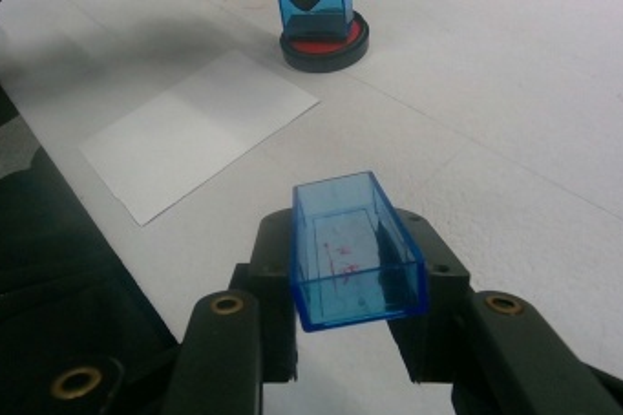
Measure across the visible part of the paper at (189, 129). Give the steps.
Actual span ~ 14.7 cm
Endpoints: (107, 188), (272, 72)
Span in pixels = sqrt((272 - 107)**2 + (188 - 72)**2) = 202 px
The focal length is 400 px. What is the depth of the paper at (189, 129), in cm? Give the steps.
Distance from the camera = focal length * actual span / span in pixels = 400 * 14.7 / 202 = 29.1 cm
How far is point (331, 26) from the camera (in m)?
0.287
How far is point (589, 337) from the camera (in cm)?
16.9
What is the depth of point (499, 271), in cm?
19.2
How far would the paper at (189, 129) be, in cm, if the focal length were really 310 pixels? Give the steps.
Distance from the camera = focal length * actual span / span in pixels = 310 * 14.7 / 202 = 22.6 cm
